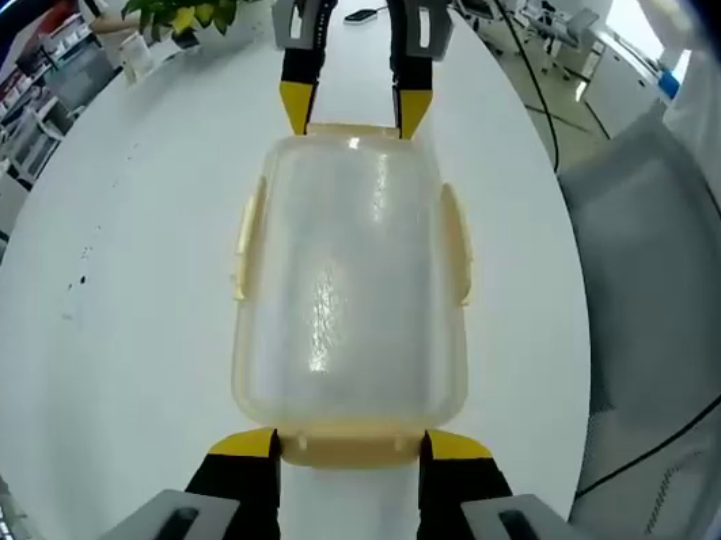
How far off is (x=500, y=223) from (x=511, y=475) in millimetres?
231

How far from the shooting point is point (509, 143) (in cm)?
30.4

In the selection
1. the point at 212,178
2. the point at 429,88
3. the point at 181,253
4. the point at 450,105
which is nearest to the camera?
the point at 429,88

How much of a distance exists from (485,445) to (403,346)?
0.414ft

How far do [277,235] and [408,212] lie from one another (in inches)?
3.18

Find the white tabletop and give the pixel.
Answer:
[125,301]

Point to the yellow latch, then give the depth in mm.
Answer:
(350, 440), 105 mm

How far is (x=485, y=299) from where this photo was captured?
22.8 cm

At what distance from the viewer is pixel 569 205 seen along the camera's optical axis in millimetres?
273

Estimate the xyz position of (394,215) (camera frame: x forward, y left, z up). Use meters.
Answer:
(0.174, -0.021, 0.034)

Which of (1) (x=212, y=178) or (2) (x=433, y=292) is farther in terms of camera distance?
(1) (x=212, y=178)

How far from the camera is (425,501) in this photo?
61mm

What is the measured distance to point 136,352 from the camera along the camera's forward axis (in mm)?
215

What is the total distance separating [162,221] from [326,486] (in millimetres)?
321

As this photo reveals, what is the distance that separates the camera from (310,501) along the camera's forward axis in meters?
0.166

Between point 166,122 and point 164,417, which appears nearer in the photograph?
point 164,417

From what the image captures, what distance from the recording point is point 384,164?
0.183m

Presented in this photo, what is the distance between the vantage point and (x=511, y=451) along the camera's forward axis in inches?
6.93

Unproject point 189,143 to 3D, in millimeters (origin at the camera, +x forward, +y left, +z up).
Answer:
(328, 239, 188)
